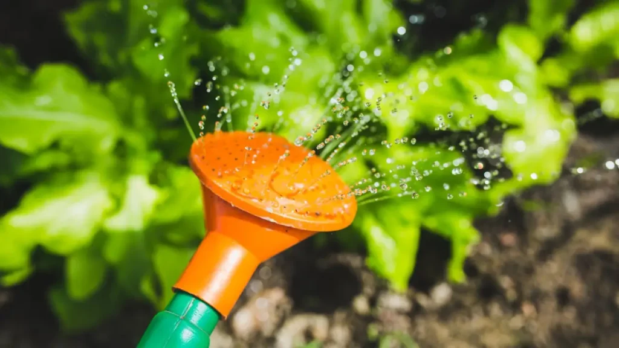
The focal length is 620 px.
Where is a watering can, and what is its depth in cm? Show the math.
Position in the image: (247, 226)
Edges: (159, 347), (301, 146)
Apparent size = √((301 − 159)² + (347 − 146)²) = 246 px
Actual size ≈ 12.0 cm
Distance = focal length × actual size ÷ apparent size = 620 × 12.0 ÷ 246 = 30.2 cm
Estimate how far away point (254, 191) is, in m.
0.292
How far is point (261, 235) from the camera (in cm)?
30.2
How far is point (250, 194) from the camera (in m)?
0.289
